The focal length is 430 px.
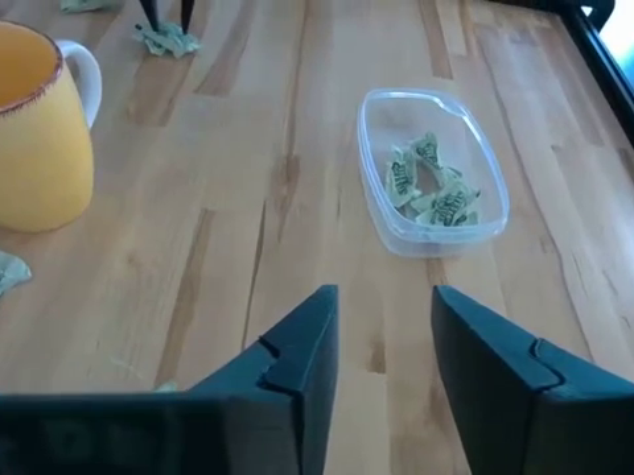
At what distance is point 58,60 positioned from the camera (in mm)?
236

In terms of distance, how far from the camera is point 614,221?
35.0cm

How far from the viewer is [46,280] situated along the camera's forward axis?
0.897 feet

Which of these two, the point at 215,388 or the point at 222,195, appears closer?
the point at 215,388

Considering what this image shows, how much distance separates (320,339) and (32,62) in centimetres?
26.7

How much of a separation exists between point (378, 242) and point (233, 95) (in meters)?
0.194

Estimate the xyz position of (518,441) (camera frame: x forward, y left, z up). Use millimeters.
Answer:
(63, -31, -31)

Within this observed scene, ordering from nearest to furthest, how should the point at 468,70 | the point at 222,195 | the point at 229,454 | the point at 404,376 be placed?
the point at 229,454 → the point at 404,376 → the point at 222,195 → the point at 468,70

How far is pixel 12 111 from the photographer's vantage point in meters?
0.213

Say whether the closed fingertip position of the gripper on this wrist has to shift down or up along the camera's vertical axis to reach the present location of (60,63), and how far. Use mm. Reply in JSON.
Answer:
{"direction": "up", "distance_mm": 109}

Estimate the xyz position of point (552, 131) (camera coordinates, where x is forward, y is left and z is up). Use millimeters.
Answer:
(414, -238, 108)

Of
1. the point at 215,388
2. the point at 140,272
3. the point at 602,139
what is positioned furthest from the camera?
the point at 602,139

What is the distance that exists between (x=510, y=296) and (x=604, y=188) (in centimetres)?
17.1

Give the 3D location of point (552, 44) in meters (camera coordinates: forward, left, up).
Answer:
(0.520, -0.301, 0.247)

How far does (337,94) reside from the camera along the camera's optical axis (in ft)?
1.347

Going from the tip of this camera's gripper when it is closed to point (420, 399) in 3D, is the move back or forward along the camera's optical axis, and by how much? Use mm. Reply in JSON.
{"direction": "forward", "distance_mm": 142}

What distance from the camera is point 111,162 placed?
33.3 centimetres

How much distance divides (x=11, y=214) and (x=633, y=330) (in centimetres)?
41.4

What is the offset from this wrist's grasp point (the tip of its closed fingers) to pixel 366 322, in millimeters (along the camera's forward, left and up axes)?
(168, -12, -37)

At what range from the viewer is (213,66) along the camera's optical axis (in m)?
0.414

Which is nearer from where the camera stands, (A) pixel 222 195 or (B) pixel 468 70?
(A) pixel 222 195

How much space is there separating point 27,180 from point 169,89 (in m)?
0.178

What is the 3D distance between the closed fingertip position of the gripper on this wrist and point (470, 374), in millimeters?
30

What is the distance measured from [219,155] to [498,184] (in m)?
0.214

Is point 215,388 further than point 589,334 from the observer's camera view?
No

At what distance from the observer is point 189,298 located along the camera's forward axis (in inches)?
10.83

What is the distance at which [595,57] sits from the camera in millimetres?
492
